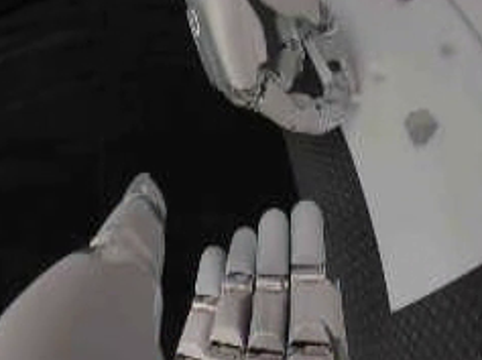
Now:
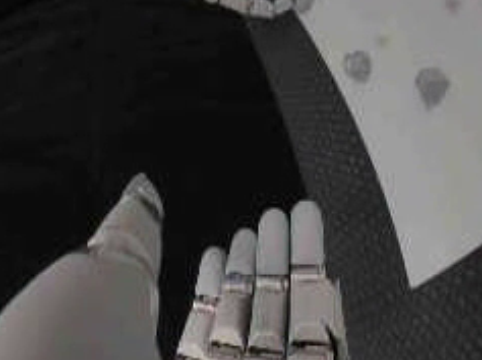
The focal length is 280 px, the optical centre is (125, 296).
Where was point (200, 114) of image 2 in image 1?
[204, 122]
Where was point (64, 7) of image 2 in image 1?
[74, 5]
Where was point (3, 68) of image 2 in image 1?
[11, 63]
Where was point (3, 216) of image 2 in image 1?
[7, 211]
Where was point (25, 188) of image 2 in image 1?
[30, 184]
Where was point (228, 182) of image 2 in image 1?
[229, 190]
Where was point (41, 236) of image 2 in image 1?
[44, 233]
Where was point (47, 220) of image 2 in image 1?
[51, 218]
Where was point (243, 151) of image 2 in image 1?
[244, 161]
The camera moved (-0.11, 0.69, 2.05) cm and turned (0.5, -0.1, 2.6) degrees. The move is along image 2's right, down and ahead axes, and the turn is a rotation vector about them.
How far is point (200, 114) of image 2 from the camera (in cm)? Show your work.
Same point in image 1: (204, 122)
Lens distortion: too large to triangulate
Estimated depth ≈ 76.2 cm
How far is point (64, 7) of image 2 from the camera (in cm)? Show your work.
Same point in image 1: (74, 5)
Lens distortion: too large to triangulate
Estimated depth ≈ 104.8 cm
